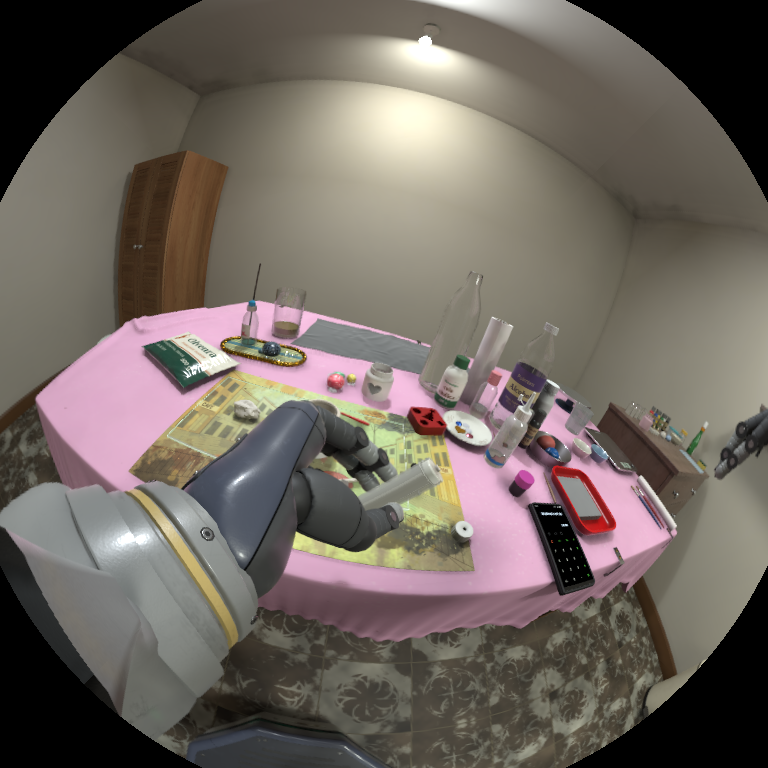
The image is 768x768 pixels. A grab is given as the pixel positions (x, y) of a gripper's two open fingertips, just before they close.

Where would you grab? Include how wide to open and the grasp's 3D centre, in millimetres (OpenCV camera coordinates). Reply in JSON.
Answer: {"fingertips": [[321, 382], [348, 388]], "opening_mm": 54, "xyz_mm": [-96, 2, 494]}

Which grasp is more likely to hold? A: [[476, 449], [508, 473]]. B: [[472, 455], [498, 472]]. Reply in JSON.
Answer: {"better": "A", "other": "slips"}

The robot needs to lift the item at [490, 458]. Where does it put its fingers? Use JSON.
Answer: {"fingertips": [[479, 453], [504, 471]]}

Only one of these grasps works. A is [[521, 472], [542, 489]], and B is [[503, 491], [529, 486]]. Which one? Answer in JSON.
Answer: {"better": "B", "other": "misses"}

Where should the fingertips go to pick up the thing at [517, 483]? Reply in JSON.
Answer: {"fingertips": [[505, 479], [528, 498]]}

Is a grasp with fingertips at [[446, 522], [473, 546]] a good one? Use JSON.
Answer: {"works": true}

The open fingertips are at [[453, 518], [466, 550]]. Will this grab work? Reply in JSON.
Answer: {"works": true}

